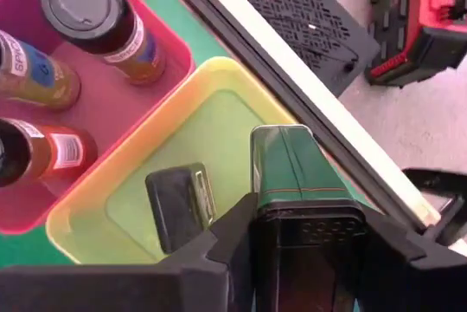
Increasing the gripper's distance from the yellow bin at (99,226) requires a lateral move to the right.
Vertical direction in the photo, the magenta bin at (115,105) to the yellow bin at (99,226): down.
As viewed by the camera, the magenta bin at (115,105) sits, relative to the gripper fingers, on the left.
